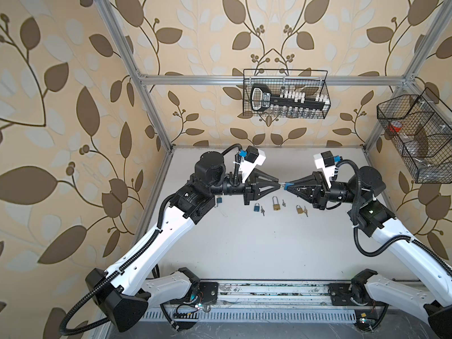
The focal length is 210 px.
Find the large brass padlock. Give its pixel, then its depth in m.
(276, 206), 0.972 m
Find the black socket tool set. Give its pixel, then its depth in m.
(288, 103), 0.847 m
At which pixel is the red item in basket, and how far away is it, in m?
(396, 126), 0.893 m
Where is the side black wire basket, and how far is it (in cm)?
(422, 131), 81.8 cm
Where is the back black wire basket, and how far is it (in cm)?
(280, 94), 83.2 cm
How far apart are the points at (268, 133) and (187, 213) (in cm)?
82.8
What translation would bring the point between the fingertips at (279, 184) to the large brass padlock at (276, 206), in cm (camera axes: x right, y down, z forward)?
3.3, 13.5, 39.0
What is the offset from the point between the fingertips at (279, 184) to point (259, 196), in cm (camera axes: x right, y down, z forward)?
-5.5, 3.1, -1.9
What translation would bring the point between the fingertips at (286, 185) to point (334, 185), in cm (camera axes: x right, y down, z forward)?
12.5, -0.4, -1.9
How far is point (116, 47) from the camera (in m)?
0.822
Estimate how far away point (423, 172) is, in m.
0.652
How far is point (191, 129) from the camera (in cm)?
117.9
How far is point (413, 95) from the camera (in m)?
0.829
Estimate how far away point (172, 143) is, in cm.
126.7
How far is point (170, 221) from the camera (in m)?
0.456
